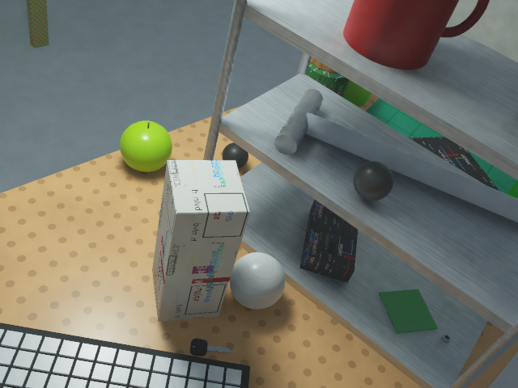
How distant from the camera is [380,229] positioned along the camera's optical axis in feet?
1.848

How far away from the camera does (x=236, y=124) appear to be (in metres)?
0.634

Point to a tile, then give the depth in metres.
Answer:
[407,310], 0.682 metres

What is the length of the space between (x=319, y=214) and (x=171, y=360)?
281mm

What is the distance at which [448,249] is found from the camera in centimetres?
56.4

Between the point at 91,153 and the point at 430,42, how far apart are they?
5.058 ft

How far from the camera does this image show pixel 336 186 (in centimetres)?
59.5

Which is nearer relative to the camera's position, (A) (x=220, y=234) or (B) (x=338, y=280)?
(A) (x=220, y=234)

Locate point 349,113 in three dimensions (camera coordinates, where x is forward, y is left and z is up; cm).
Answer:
(70.2, -11.7, 10.5)

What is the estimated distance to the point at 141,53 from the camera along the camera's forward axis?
2.340m

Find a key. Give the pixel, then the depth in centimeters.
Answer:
[205, 347], 59.9 centimeters

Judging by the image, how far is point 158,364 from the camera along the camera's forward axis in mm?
559

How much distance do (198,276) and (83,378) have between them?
150 millimetres

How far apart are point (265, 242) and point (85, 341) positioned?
258 millimetres

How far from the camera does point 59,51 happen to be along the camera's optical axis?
222.1cm

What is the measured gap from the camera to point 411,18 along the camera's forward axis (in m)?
0.467

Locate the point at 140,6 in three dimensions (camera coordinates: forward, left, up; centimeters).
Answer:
(262.2, 57.6, 90.9)

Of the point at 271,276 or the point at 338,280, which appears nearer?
the point at 271,276

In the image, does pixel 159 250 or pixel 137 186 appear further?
pixel 137 186
